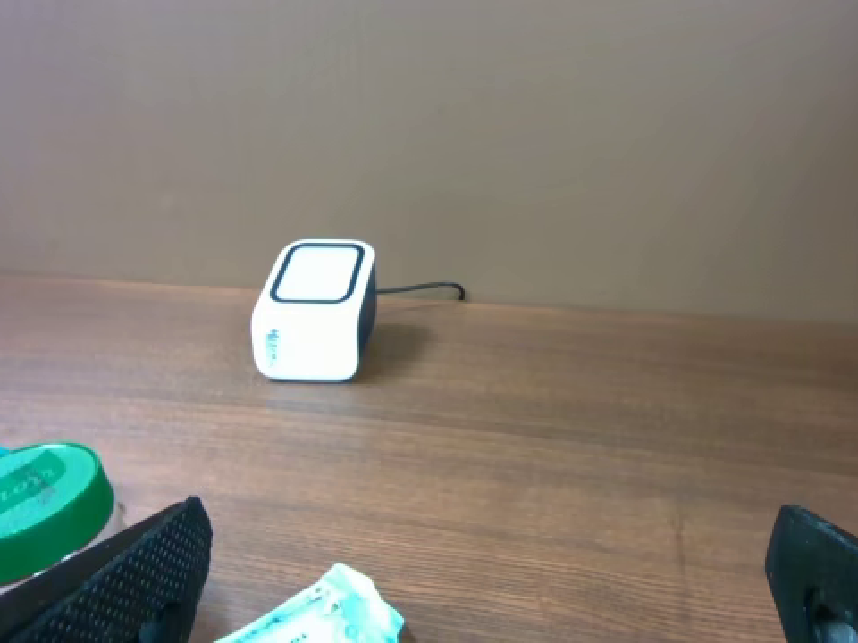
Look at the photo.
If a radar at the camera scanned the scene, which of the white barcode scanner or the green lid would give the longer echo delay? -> the white barcode scanner
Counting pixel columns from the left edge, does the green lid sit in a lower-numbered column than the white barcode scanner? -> yes
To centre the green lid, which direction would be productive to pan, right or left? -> left
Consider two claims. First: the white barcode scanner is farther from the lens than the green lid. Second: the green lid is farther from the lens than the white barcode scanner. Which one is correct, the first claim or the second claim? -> the first claim
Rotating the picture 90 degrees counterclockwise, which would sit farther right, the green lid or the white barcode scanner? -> the green lid
